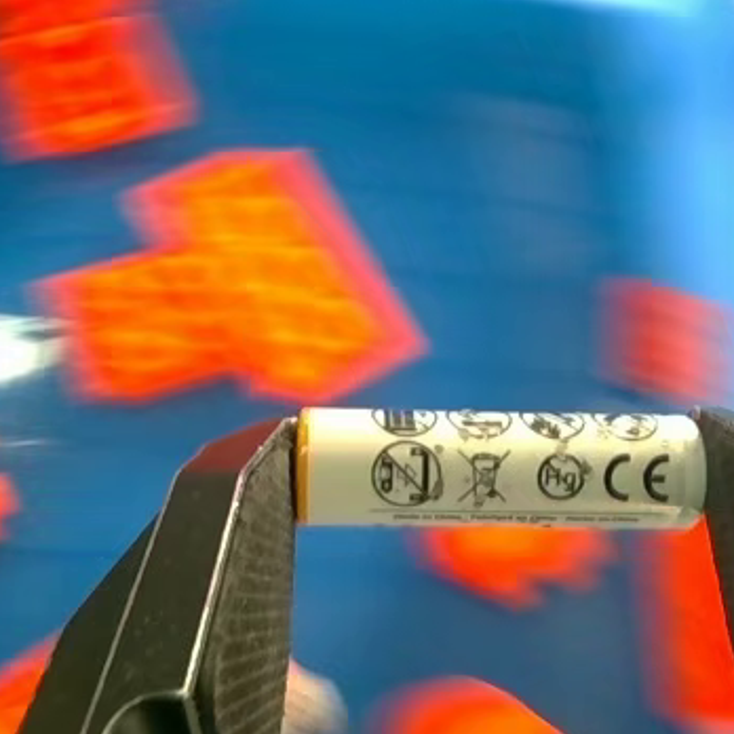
what length is the battery seen at <500, 469>
Use mm. No need to be exact.

About 48 mm

I'd like the distance from the camera to the battery seen at <500, 469>. Use mm. No need to be exact.

About 95 mm

Any idea how wide the battery seen at <500, 469> is (mm)? No need to be exact.

About 13 mm

